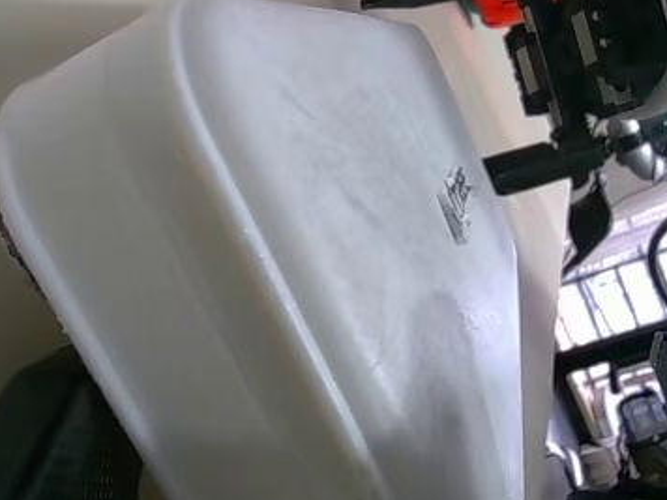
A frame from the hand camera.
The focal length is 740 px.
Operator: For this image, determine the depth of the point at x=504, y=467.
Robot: around 10.7 cm
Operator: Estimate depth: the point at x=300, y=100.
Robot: around 9.0 cm
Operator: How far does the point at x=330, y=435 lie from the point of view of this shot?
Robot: around 6.9 cm
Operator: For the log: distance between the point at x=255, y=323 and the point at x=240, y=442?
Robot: around 1.3 cm
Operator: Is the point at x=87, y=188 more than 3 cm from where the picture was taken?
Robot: yes
